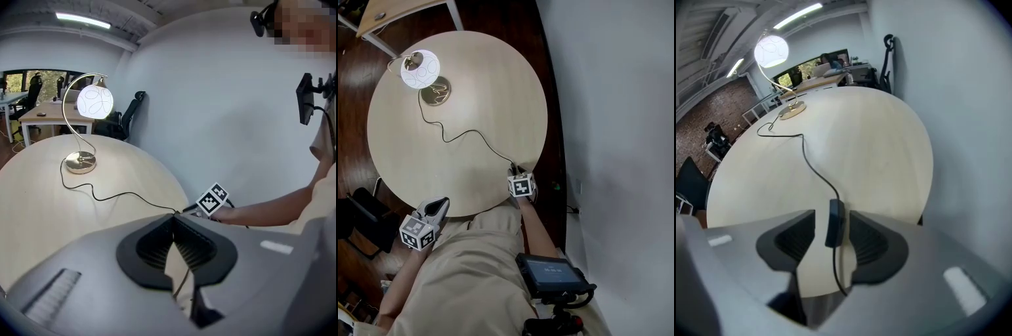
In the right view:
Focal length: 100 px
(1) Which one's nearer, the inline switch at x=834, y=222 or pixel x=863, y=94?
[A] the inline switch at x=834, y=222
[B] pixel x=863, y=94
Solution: A
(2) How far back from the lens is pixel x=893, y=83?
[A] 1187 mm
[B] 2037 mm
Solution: A
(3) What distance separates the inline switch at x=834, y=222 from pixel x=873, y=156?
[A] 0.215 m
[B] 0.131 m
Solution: B
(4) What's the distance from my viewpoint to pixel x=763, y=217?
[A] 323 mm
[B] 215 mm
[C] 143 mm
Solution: C
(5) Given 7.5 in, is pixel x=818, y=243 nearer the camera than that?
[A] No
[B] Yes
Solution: B
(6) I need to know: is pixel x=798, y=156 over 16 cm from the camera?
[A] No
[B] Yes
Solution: B
